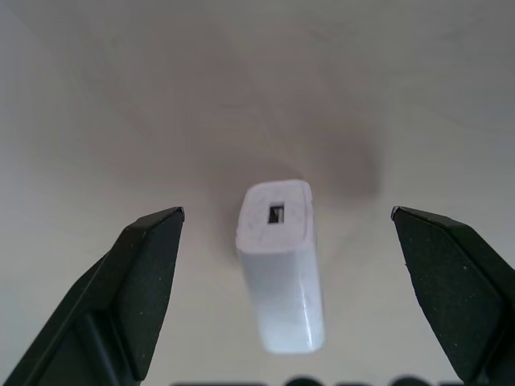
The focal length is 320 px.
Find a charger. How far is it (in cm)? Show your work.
Pixel: (281, 260)
Edge pixels: (243, 272), (317, 264)
Size in the image = sqrt((317 - 243)^2 + (272 - 264)^2) = 74 px
Real size: about 2.3 cm
Distance from the camera = focal length * real size / size in the image = 320 * 2.3 / 74 = 9.9 cm
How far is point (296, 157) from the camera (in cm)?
11.4
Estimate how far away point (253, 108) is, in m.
0.11
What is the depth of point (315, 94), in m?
0.10
